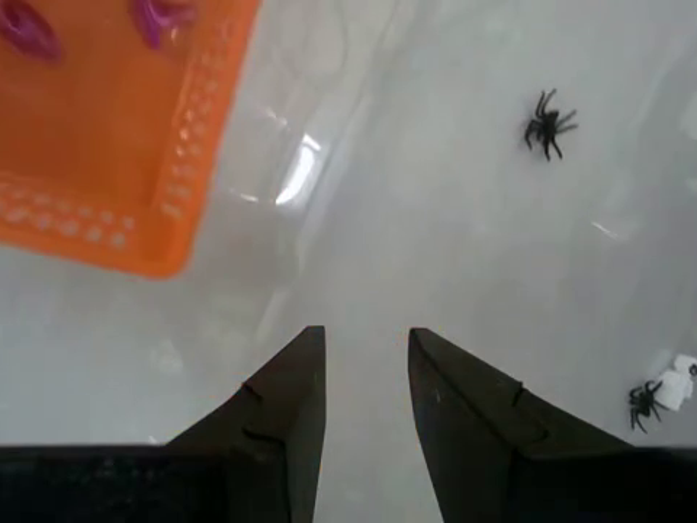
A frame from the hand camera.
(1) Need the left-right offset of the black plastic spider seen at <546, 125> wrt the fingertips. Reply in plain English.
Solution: Measured sideways from the fingers, the position of the black plastic spider seen at <546, 125> is 10.3 cm right.
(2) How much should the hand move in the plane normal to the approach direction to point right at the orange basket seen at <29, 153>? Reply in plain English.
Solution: The in-plane displacement from the gripper axis to the orange basket seen at <29, 153> amounts to 11.9 cm left and 3.6 cm up.
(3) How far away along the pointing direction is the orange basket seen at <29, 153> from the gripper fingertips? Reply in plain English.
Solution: The remaining forward travel before the fingers are even with the orange basket seen at <29, 153> is 7.7 cm.
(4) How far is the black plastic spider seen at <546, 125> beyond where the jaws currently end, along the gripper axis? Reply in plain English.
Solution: The black plastic spider seen at <546, 125> lies ahead of the gripper tips, along the gripper axis, by 15.5 cm.
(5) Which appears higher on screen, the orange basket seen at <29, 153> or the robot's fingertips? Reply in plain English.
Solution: In the image, the orange basket seen at <29, 153> appears higher than the robot's fingertips.
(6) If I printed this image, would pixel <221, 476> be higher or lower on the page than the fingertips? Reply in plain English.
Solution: Pixel <221, 476> is lower in the image.
